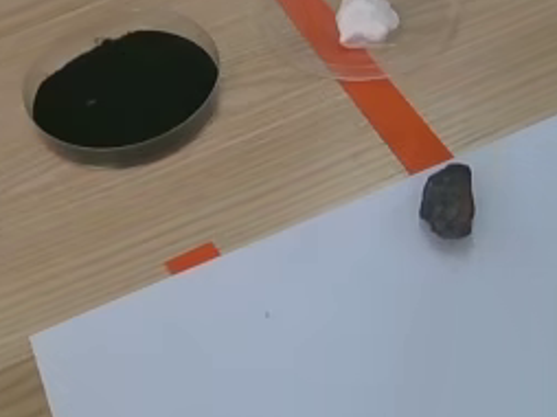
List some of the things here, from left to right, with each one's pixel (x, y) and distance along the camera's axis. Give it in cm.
- black powder: [132, 88]; 38.8 cm
- petri dish: [132, 86]; 38.9 cm

